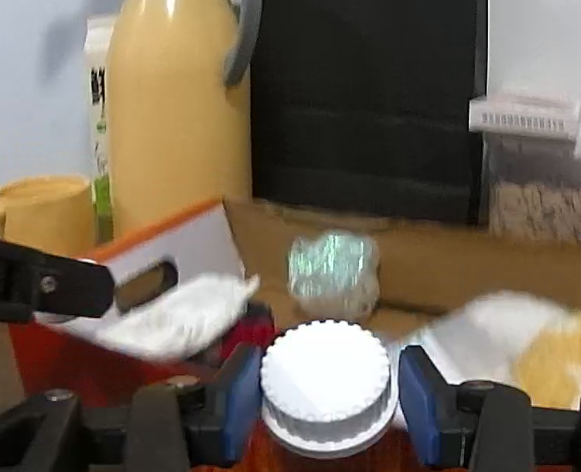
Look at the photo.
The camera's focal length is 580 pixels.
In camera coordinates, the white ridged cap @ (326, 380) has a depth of 14.0 centimeters.
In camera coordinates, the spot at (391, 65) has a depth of 54.7 centimeters.
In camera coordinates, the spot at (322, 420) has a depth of 13.0 centimeters.
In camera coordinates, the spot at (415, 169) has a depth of 56.2 centimeters.
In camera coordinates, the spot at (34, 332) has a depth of 27.0 centimeters.
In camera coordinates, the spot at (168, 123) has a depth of 49.3 centimeters.
